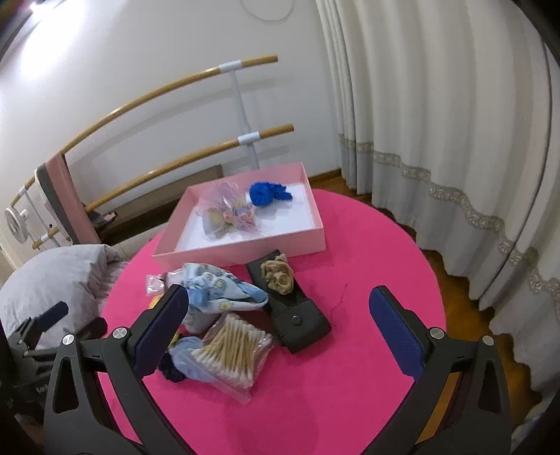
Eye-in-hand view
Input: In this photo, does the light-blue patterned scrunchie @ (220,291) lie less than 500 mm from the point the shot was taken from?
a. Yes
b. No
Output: a
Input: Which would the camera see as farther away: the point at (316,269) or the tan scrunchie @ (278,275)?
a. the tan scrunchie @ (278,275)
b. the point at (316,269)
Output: b
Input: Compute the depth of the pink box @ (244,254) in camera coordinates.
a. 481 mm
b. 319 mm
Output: b
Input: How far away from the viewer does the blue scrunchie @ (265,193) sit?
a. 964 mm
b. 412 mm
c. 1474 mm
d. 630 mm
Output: b
